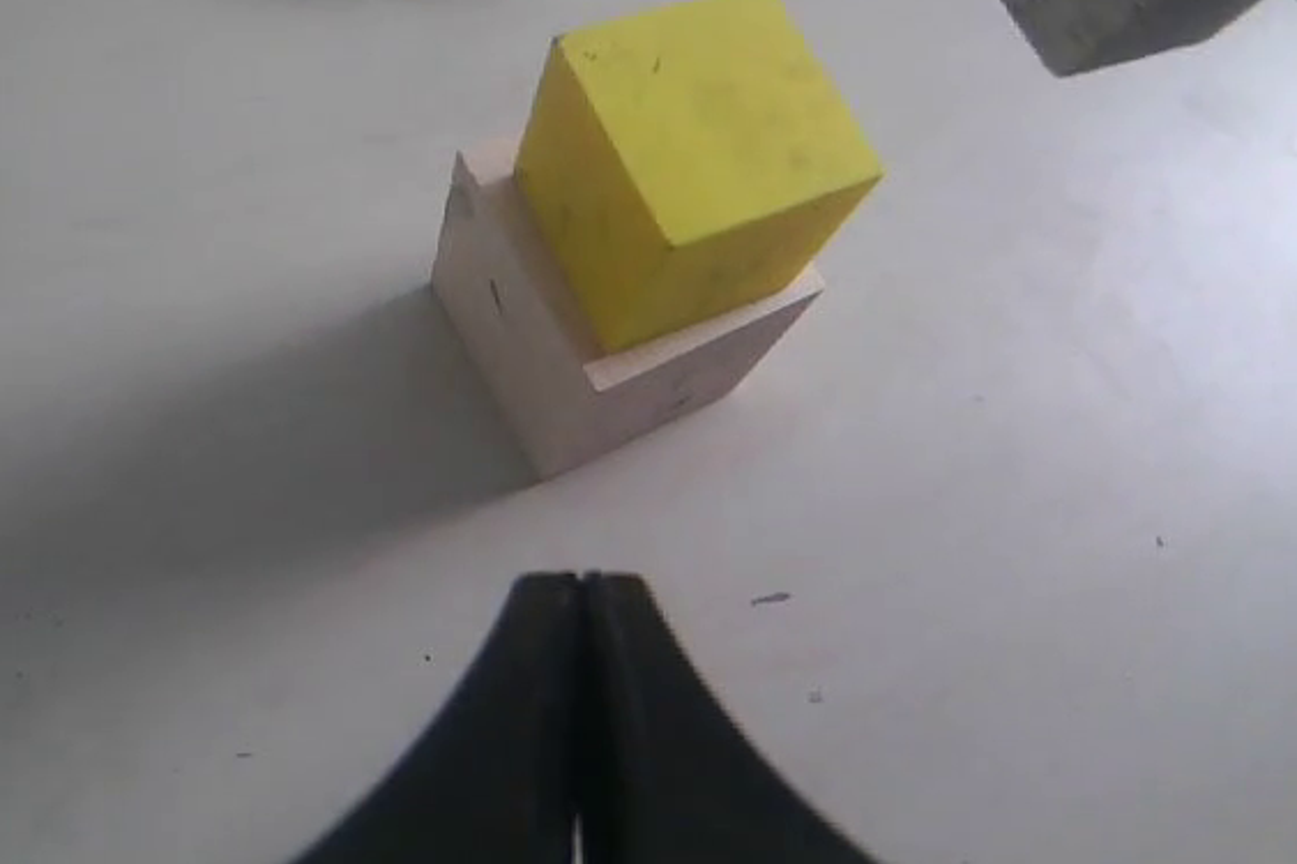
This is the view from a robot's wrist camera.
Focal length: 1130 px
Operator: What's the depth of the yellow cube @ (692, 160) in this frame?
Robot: approx. 25.6 centimeters
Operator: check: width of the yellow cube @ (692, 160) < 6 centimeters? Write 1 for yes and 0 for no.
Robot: 0
